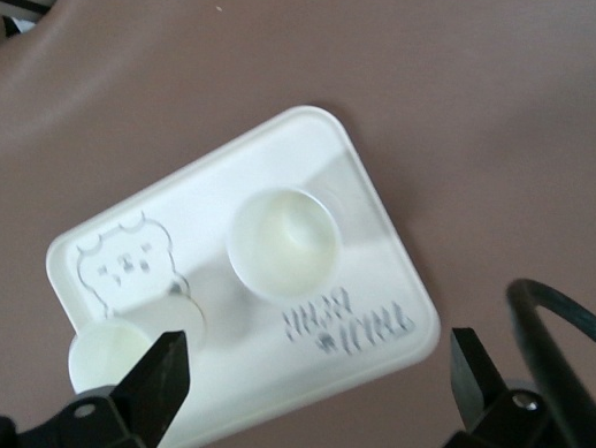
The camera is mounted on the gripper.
gripper pushed 50 centimetres where it points... still short of the tray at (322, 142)? Yes or no?

No.

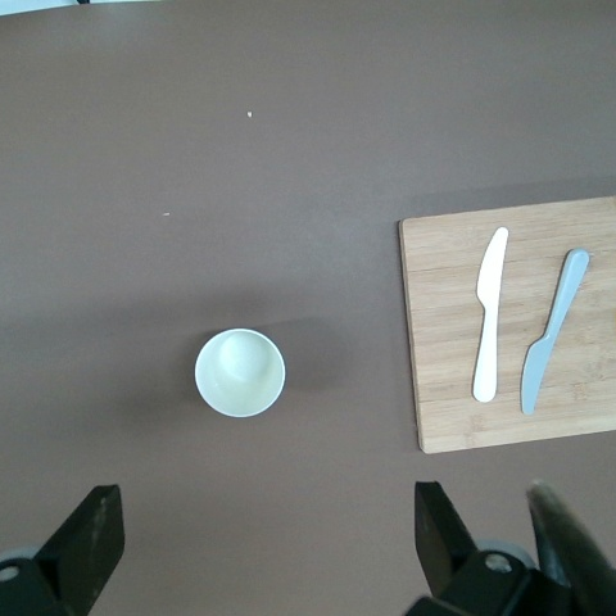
gripper pushed 20 centimetres where it points... still short of the wooden cutting board at (555, 384)? Yes or no?

Yes.

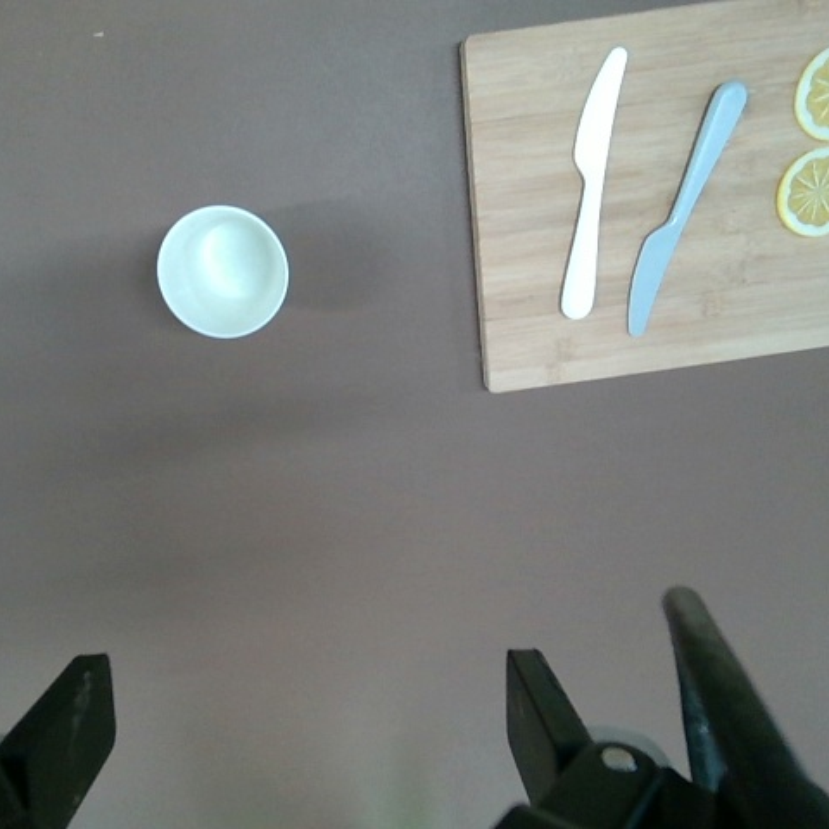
gripper pushed 16 centimetres where it points... still short of the wooden cutting board at (520, 208)? Yes or no?

Yes.

